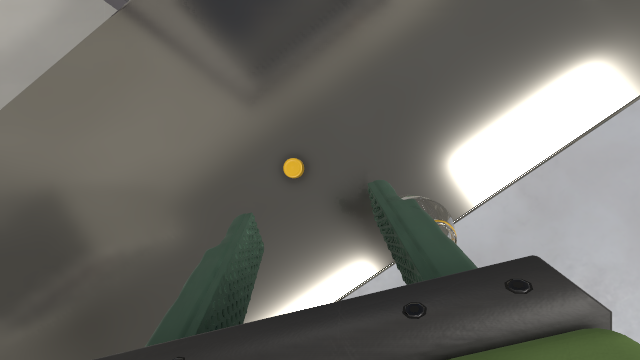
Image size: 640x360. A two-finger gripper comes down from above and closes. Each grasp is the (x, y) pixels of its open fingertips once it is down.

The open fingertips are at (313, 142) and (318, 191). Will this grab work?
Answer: No

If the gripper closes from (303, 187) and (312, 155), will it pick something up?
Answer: No

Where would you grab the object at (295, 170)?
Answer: [[290, 184], [298, 152]]

